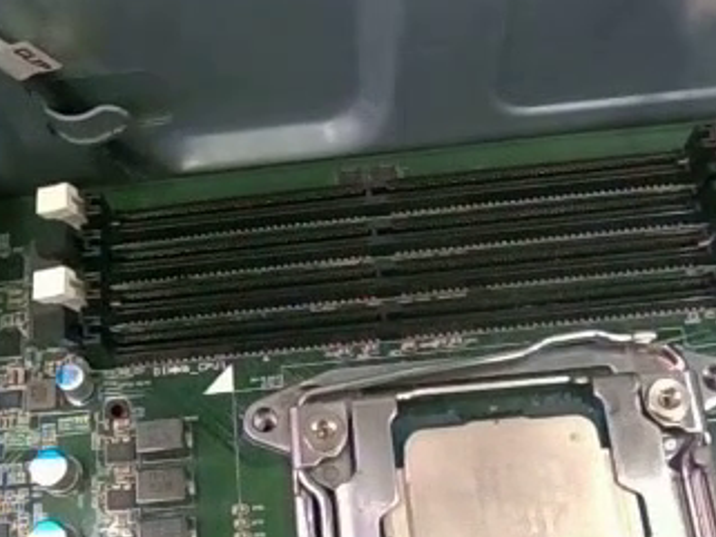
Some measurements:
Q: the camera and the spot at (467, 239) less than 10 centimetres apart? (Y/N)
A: N.
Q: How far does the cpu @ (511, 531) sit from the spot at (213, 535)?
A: 6.0 centimetres.
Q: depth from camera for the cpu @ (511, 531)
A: 16.9 centimetres.
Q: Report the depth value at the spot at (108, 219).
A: 20.3 centimetres.
